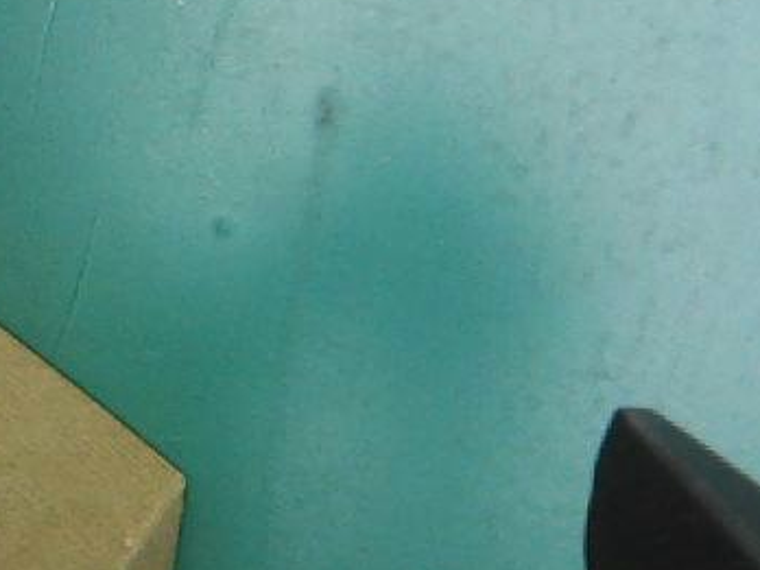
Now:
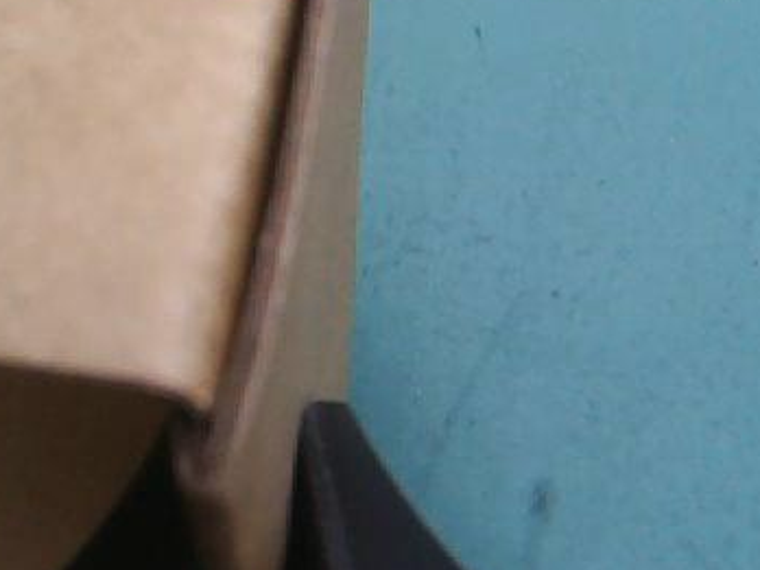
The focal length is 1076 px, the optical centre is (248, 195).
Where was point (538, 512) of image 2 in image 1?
[325, 124]
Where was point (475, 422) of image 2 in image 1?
[246, 25]
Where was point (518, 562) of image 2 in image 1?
[302, 176]
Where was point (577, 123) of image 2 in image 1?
out of view
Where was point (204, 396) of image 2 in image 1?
moved
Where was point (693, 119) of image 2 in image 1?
out of view
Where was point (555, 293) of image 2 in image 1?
out of view
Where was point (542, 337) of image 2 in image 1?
out of view
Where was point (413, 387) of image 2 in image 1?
out of view
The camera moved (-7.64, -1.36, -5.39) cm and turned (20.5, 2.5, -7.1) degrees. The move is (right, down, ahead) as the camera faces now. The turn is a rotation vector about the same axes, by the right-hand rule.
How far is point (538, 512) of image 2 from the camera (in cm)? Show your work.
In image 1: (325, 124)
Lens distortion: small
Without the rotation = (325, 124) rotated by (-20.5, -2.5, 7.1) degrees = (264, 525)
Parallax in x = 264 - 538 = -274 px
Pixels from centre = 264 - 248 = 16 px
Depth = (focal length · move right - pixels from centre · move ahead) / parallax = (1076 · (-7.64) - 16 · (-5.39)) / (-274) = (-8220.64 - (-86.24)) / (-274) = -8134.4 / (-274) = 29.7 cm
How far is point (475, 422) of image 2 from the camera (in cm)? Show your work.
In image 1: (246, 25)
Lens distortion: small
Without the rotation = (246, 25) rotated by (-20.5, -2.5, 7.1) degrees = (195, 412)
Parallax in x = 195 - 475 = -280 px
Pixels from centre = 195 - 248 = -53 px
Depth = (focal length · move right - pixels from centre · move ahead) / parallax = (1076 · (-7.64) - (-53) · (-5.39)) / (-280) = (-8220.64 - 285.67) / (-280) = -8506.31 / (-280) = 30.4 cm
